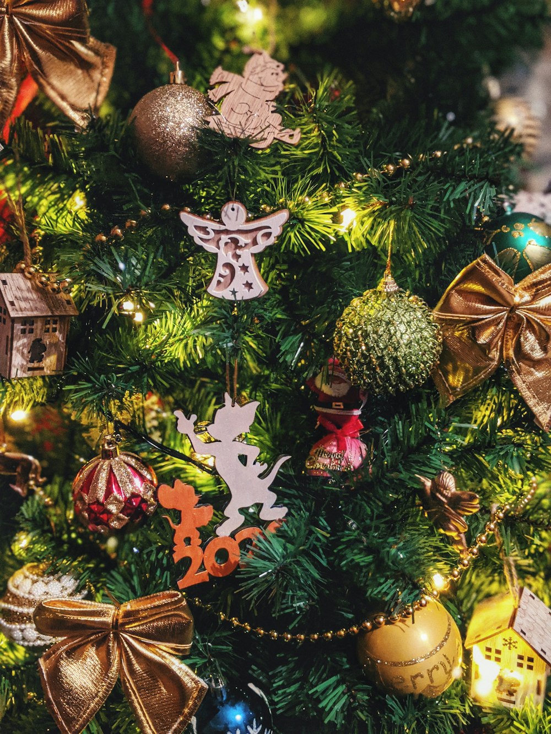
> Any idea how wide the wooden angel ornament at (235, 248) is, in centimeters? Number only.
6.4
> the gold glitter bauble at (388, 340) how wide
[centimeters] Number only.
6.8
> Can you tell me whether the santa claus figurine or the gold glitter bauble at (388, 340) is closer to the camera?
gold glitter bauble
